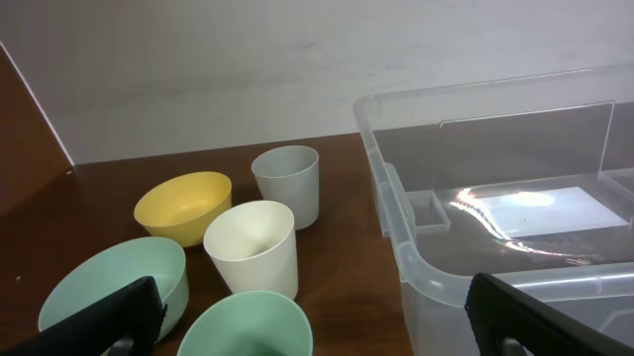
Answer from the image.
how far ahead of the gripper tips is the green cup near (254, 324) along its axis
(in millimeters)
Only counting the approach direction, the green cup near (254, 324) is forward of the fingertip plane by 79 millimeters.
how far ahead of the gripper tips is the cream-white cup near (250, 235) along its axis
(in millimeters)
Only counting the approach direction, the cream-white cup near (250, 235) is forward of the fingertip plane by 183 millimeters.
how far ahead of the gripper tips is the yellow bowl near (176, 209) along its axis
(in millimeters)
Only counting the approach direction, the yellow bowl near (176, 209) is forward of the fingertip plane by 309 millimeters.
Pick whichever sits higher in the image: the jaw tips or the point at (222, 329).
In the image, the jaw tips appear higher than the point at (222, 329).
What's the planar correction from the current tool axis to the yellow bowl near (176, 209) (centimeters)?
The sideways and vertical offset from the gripper's axis to the yellow bowl near (176, 209) is 19.6 centimeters left and 16.1 centimeters down.
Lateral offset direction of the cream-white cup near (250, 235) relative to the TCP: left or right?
To reach the cream-white cup near (250, 235), the hand has to go left.
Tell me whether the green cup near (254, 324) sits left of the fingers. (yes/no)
Yes.
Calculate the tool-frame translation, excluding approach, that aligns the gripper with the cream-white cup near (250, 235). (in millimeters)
The alignment correction needed for the cream-white cup near (250, 235) in the gripper's frame is 65 millimeters left and 114 millimeters down.
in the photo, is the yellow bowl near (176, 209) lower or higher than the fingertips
In the photo, the yellow bowl near (176, 209) appears higher than the fingertips.
